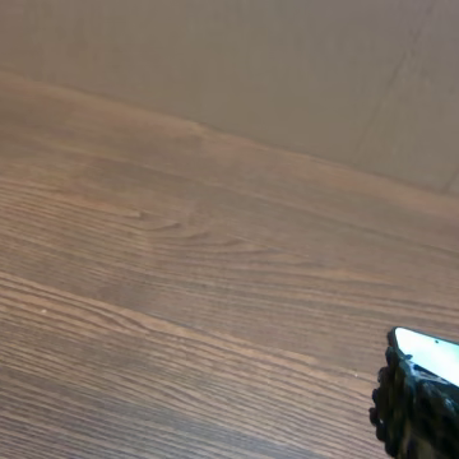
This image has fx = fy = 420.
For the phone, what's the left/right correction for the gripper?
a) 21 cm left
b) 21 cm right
b
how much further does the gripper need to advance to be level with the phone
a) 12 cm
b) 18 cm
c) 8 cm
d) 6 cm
b
